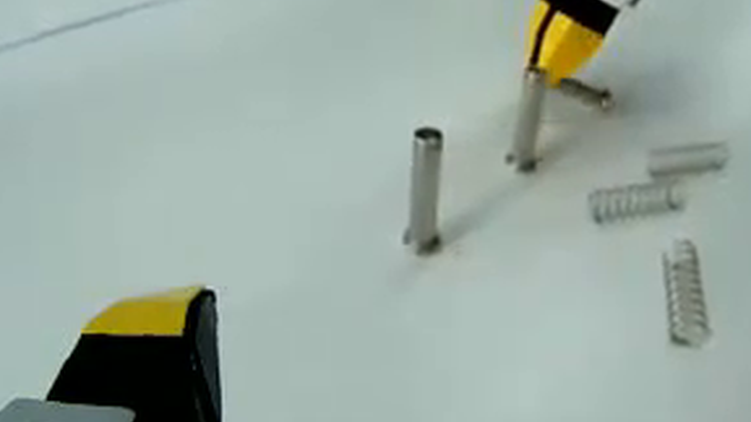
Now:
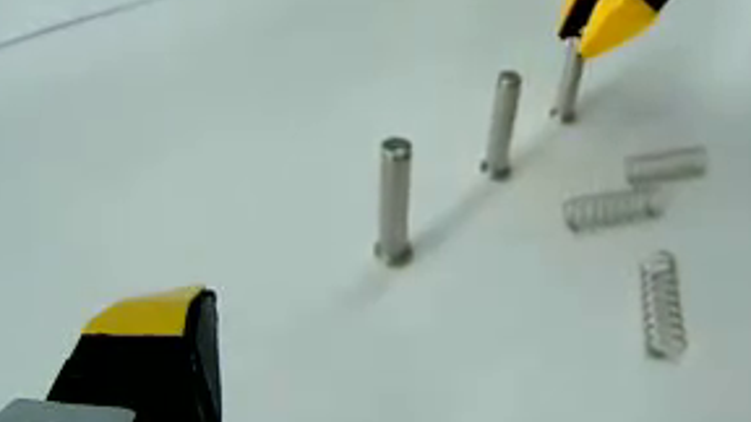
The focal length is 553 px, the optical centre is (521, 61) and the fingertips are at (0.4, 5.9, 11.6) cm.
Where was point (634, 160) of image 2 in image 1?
[657, 154]
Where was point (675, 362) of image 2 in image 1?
[698, 350]
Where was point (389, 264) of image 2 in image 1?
[417, 252]
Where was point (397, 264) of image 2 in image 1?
[425, 252]
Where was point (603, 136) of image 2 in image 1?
[628, 130]
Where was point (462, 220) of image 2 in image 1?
[488, 211]
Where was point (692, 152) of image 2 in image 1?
[713, 147]
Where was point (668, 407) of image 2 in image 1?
[690, 395]
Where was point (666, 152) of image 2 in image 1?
[688, 146]
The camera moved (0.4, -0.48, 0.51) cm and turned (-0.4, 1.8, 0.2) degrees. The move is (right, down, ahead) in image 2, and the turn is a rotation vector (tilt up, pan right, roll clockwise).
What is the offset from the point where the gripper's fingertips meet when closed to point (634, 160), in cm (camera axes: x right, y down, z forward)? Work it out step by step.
Same point in image 1: (657, 154)
Lens distortion: too large to triangulate
Estimated depth ~ 30.9 cm
Right of the camera ~ 6.5 cm
Down from the camera ~ 5.7 cm
From the fingertips = (right, down, depth) - fingertips = (6.5, 5.7, 30.9) - (0.4, 5.9, 11.6) = (6.1, -0.2, 19.3) cm
Between the fingers? no
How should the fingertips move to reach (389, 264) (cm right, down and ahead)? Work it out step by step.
Same point in image 1: (417, 252)
Lens distortion: too large to triangulate
Estimated depth ~ 21.8 cm
Right of the camera ~ -5.6 cm
Down from the camera ~ 8.6 cm
From the fingertips = (right, down, depth) - fingertips = (-5.6, 8.6, 21.8) - (0.4, 5.9, 11.6) = (-6.0, 2.7, 10.2) cm
Between the fingers? no
